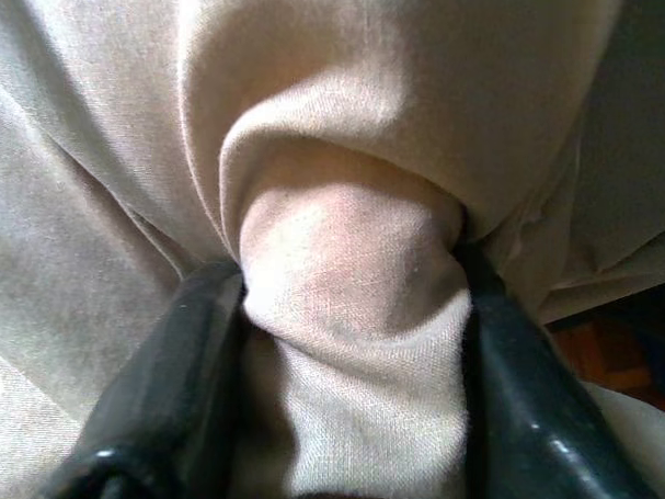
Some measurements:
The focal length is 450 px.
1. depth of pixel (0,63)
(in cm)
6.6
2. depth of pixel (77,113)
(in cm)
7.0
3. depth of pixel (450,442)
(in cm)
6.0
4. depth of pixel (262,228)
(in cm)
6.9
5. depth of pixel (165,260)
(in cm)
8.9
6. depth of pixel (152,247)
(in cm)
8.8
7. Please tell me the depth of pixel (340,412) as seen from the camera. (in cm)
6.3
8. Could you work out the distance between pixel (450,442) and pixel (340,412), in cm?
1.6
